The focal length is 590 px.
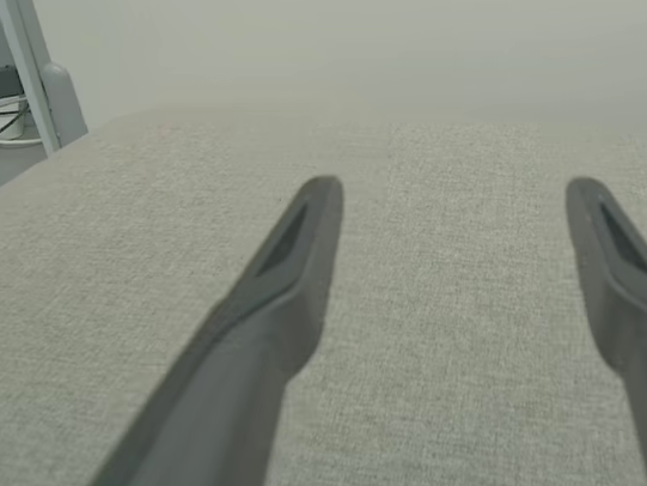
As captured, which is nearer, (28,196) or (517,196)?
(517,196)

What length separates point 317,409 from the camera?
23.0 centimetres

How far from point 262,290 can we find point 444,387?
0.16 metres

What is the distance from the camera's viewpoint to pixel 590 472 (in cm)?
19.1

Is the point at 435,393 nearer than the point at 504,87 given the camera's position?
Yes

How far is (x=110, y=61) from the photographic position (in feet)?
3.04

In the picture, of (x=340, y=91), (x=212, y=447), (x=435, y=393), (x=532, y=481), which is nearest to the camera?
(x=212, y=447)

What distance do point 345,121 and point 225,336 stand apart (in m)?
0.37

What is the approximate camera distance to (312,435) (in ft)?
0.73

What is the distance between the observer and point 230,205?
352mm

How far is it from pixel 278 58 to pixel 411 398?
0.66 meters

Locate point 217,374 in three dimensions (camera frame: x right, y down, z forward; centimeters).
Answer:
(-1.2, 1.5, 7.7)

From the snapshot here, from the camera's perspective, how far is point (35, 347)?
28.2 centimetres

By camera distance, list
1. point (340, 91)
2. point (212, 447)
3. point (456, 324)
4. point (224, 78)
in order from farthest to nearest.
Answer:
point (224, 78), point (340, 91), point (456, 324), point (212, 447)

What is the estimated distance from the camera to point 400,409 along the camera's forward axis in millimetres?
223

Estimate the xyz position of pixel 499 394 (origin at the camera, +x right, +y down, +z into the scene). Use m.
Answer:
(0.065, 0.057, 0.220)

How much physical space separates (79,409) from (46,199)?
187mm

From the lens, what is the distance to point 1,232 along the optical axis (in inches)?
14.52

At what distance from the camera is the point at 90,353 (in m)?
0.27

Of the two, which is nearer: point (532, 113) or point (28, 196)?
point (28, 196)

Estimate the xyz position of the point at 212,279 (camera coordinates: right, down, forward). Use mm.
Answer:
(-50, 16, 298)

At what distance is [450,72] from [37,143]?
898 millimetres

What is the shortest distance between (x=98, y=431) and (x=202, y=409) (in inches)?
7.35
